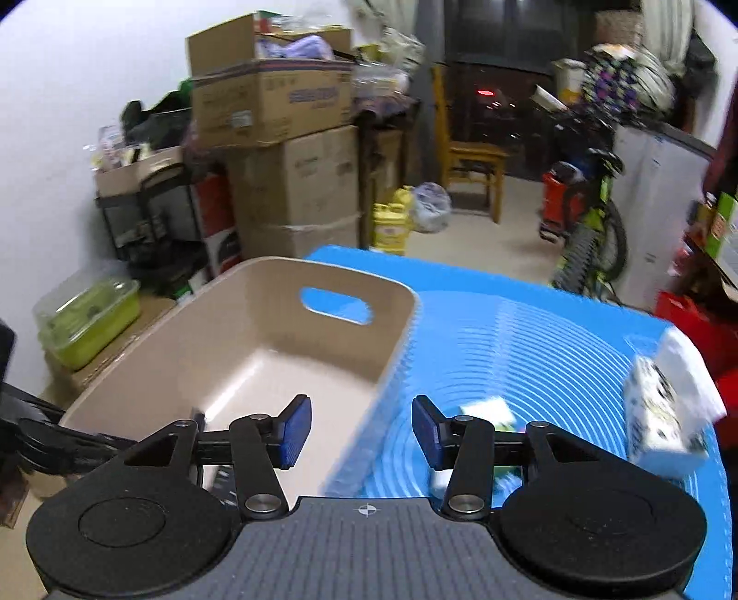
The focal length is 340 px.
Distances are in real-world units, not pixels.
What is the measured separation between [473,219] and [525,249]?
422 millimetres

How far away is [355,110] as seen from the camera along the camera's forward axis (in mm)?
1025

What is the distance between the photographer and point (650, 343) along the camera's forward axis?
394mm

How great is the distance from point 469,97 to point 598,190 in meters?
2.278

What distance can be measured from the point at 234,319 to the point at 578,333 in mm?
450

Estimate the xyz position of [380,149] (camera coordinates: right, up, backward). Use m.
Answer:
(0.059, 0.771, -1.371)

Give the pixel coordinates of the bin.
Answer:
(397, 333)

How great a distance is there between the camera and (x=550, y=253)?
5.203 feet

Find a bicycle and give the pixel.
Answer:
(595, 231)

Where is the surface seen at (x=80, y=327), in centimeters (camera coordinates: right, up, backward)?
(-77.0, -0.6, -68.7)

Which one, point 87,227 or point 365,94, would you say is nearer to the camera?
point 87,227

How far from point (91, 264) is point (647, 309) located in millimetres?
2108

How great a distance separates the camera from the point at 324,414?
33.5cm

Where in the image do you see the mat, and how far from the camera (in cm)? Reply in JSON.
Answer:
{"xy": [531, 351], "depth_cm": 39.9}

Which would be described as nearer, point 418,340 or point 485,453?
point 485,453

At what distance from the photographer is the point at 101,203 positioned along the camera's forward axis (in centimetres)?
80.3

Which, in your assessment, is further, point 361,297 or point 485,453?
point 361,297

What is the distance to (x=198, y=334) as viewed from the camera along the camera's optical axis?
31.3 centimetres

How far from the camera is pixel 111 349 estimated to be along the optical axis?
75.0 centimetres

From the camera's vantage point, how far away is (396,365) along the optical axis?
23.7cm

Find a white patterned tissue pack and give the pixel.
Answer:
(664, 416)
